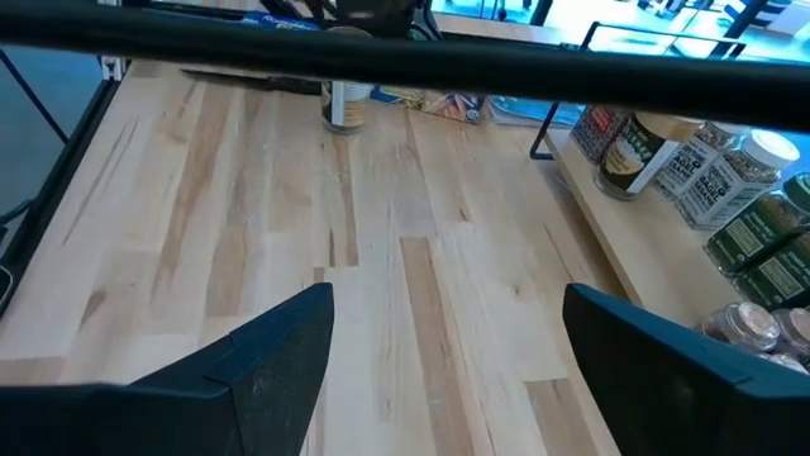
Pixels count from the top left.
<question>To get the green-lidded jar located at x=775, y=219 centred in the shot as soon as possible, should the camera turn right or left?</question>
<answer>right</answer>
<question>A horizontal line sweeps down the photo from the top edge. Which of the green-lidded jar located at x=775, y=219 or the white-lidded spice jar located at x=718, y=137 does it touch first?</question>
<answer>the white-lidded spice jar</answer>
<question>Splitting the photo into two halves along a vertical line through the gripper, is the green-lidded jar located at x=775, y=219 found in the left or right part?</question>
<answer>right</answer>
